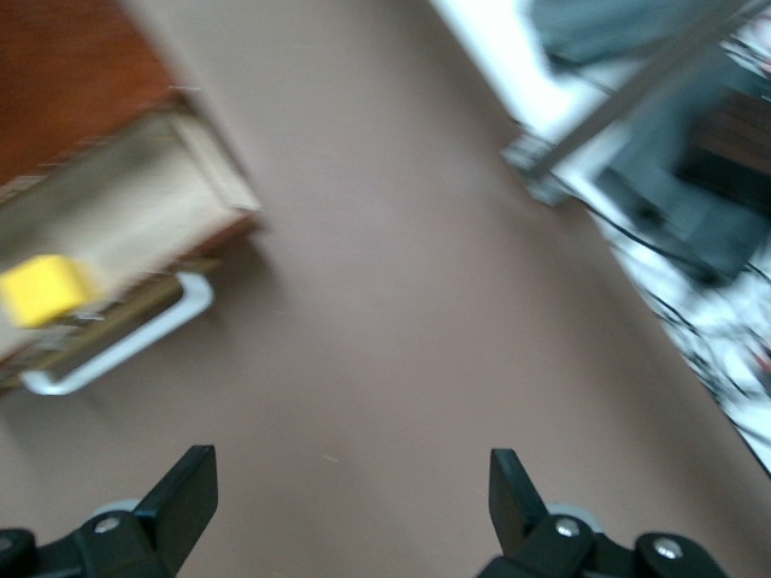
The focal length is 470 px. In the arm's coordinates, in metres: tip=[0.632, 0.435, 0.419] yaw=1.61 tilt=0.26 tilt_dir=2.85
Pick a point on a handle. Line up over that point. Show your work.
Handle: at (196, 300)
Spot straight below the gripper: (348, 384)
Offset right in the picture ≈ -0.142 m
Offset up in the picture ≈ 0.090 m
Picture right, in the arm's axes = (cos(yaw), sin(yaw)) = (cos(1.61), sin(1.61)) = (-0.039, 0.999)
Picture up, in the arm's axes = (-sin(yaw), cos(yaw)) = (-0.999, -0.039)
Move = offset right × picture right + offset up × picture up = -0.142 × (-0.039, 0.999) + 0.090 × (-0.999, -0.039) = (-0.084, -0.145) m
New position = tip + move = (0.632, 0.435) + (-0.084, -0.145) = (0.548, 0.290) m
Distance to move = √((-0.084)² + (-0.145)²) = 0.168 m
Lined up before the move (within 0.02 m)? 0.168 ≥ 0.02, so no
